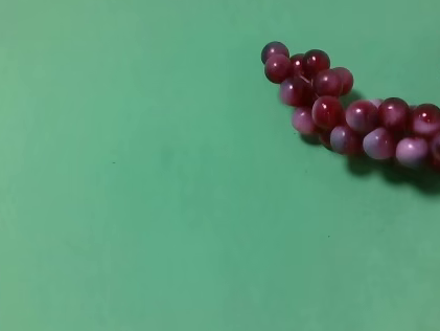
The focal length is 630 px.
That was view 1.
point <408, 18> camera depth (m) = 0.412
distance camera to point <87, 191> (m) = 0.356
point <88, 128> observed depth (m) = 0.382
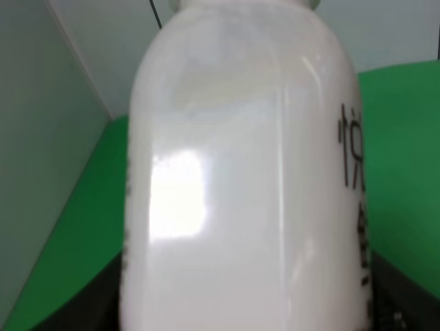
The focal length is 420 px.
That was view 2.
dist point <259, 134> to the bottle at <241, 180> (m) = 0.009
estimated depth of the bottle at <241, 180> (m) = 0.077
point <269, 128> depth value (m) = 0.079
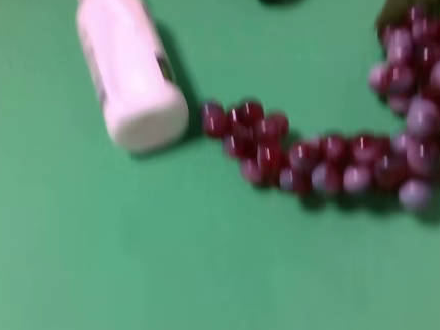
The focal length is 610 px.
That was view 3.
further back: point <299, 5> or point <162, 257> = point <299, 5>
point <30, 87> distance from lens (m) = 0.448
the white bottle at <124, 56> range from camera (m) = 0.374
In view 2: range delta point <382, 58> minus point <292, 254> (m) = 0.426
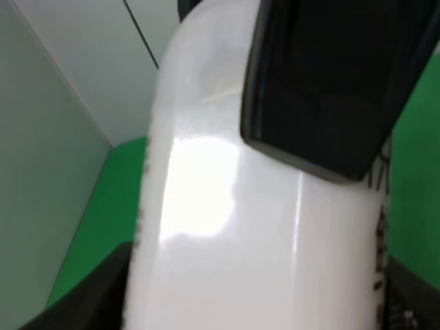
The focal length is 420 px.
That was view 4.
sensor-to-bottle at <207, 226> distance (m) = 0.077
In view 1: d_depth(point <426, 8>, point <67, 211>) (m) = 0.067
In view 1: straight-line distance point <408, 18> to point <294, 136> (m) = 0.121
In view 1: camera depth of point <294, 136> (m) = 0.367
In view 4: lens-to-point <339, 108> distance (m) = 0.069
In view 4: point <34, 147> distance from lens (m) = 0.594
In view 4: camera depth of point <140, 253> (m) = 0.082
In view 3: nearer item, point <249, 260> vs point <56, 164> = point <249, 260>
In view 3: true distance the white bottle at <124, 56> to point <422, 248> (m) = 0.204
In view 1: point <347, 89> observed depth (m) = 0.365
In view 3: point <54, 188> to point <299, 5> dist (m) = 0.220
